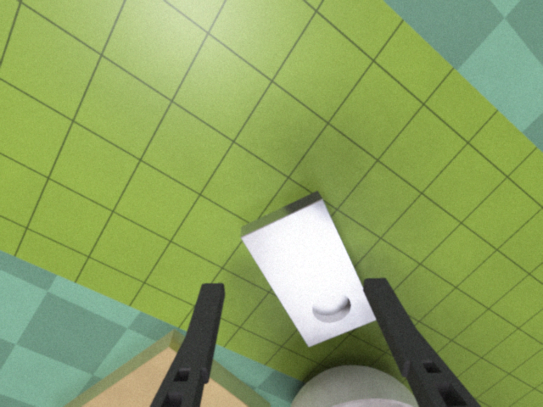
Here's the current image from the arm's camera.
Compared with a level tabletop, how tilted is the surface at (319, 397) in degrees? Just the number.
84
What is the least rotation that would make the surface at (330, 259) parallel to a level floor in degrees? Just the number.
0
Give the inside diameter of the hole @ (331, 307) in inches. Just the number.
1.0
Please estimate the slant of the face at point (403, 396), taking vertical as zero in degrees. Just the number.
3
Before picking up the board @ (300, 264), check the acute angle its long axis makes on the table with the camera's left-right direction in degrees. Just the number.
64
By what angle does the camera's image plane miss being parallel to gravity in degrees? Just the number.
67
